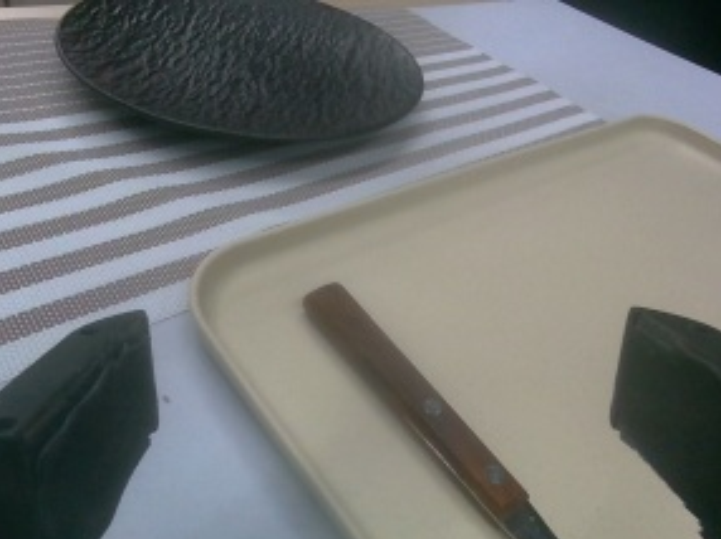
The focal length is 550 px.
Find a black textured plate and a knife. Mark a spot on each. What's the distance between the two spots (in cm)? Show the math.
Black textured plate: at (273, 69), depth ≈ 33.9 cm
Knife: at (339, 316), depth ≈ 19.6 cm
Gap in the image plane ≈ 15.5 cm
Depth gap = 33.9 - 19.6 = 14.3 cm
Distance = sqrt(gap in the image plane^2 + depth gap^2) = sqrt(15.5^2 + 14.3^2) = 21.1 cm
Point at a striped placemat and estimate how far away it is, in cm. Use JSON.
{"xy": [13, 215], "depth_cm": 21.9}
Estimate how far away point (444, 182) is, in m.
0.273
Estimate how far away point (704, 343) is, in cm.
7.9
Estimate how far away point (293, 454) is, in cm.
15.7
